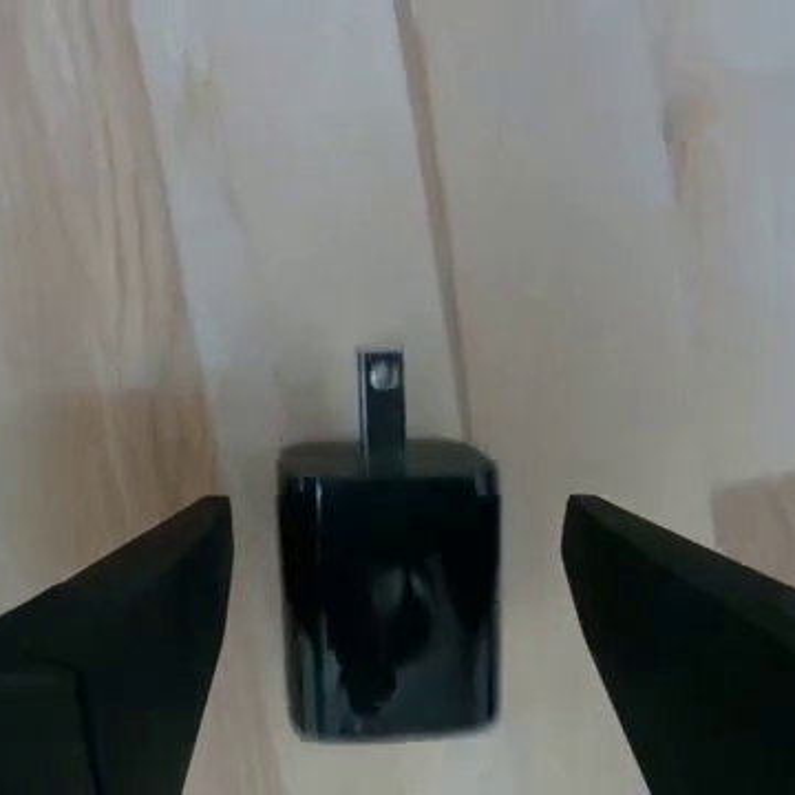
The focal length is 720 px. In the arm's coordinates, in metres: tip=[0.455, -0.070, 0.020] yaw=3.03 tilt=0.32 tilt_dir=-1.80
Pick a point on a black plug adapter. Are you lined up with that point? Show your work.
Black plug adapter: pixel (385, 584)
Spot straight below the gripper: (406, 529)
Offset right in the picture ≈ -0.005 m
Offset up in the picture ≈ -0.005 m
Picture right, in the arm's axes = (cos(yaw), sin(yaw)) = (cos(3.03), sin(3.03)) = (-0.994, 0.111)
Picture up, in the arm's axes = (-sin(yaw), cos(yaw)) = (-0.111, -0.994)
Move = offset right × picture right + offset up × picture up = -0.005 × (-0.994, 0.111) + (-0.005) × (-0.111, -0.994) = (0.006, 0.004) m
Target = tip + move = (0.455, -0.070) + (0.006, 0.004) = (0.461, -0.066) m
Length of the move = √(0.006² + 0.004²) = 0.007 m
Lined up (within 0.02 m)? 0.007 < 0.02, so yes
